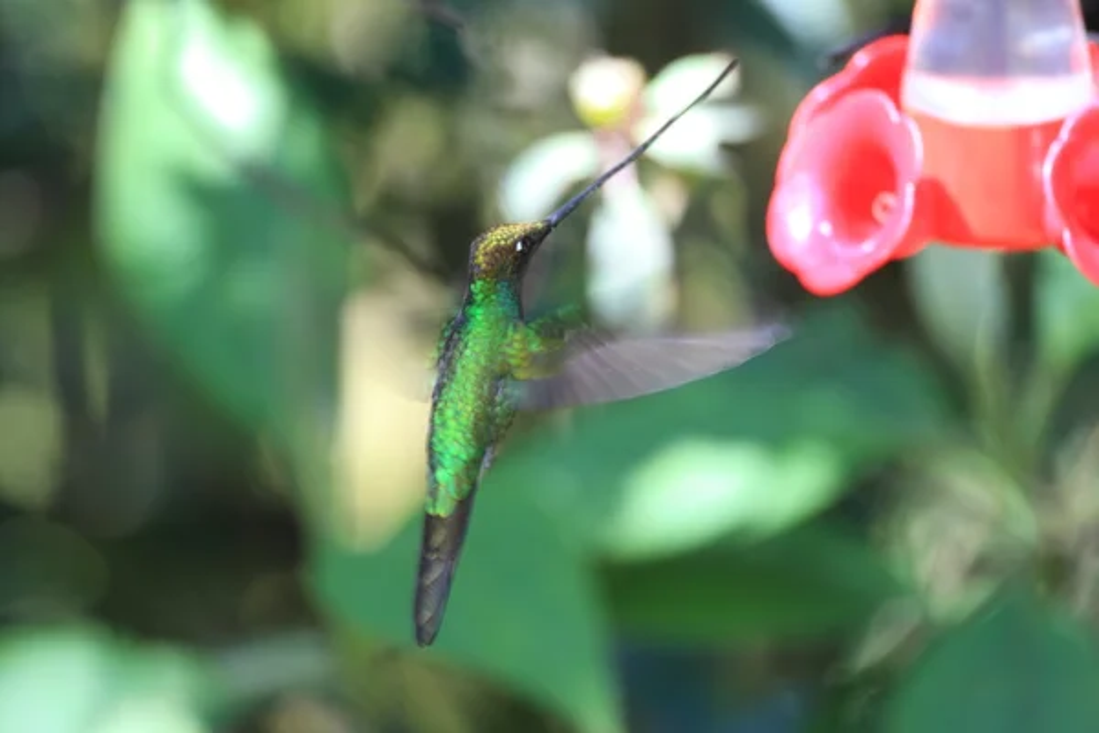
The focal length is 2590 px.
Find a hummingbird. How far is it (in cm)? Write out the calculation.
Pixel: (535, 374)
Edge pixels: (414, 622), (733, 61)
Apparent size = √((733 - 414)² + (622 - 61)²) = 645 px
True size ≈ 17.0 cm
Distance = focal length · true size / apparent size = 2590 · 17.0 / 645 = 68.3 cm
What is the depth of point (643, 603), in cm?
99.2
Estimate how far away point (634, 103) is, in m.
0.851
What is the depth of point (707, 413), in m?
0.984
